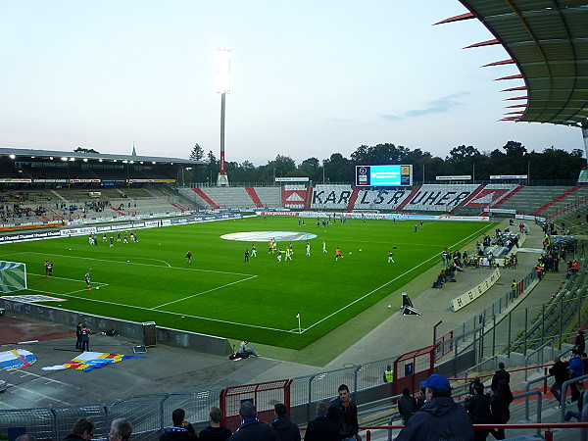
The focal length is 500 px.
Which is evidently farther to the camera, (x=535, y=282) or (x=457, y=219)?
(x=457, y=219)

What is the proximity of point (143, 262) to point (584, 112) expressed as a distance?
32.2 m

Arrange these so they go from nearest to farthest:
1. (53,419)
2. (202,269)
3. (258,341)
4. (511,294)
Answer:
(53,419), (258,341), (511,294), (202,269)

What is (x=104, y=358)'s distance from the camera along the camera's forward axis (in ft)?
60.8

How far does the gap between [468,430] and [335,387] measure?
11.2 m

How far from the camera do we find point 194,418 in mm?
12570

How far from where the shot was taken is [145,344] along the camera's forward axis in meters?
20.0

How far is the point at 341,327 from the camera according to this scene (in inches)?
902

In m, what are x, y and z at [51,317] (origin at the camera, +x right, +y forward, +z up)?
(-11.69, 23.94, -4.65)

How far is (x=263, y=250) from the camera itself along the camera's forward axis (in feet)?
150

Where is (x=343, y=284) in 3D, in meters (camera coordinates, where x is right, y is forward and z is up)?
(3.15, 31.61, -4.09)

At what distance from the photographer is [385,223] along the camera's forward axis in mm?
74312

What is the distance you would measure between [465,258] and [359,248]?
12.0 metres

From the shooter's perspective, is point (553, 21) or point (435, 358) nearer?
point (553, 21)

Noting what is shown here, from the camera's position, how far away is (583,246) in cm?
3869

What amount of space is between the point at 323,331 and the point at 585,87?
14.0 m

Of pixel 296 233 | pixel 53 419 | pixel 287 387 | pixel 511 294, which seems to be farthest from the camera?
pixel 296 233

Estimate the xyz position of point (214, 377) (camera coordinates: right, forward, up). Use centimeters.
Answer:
(-269, 1673, -530)

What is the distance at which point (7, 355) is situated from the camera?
1858 cm

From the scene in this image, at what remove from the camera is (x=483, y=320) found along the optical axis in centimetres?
1783

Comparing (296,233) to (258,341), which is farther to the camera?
(296,233)

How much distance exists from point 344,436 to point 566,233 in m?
46.8

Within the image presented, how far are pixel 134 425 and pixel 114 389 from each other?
5177 millimetres
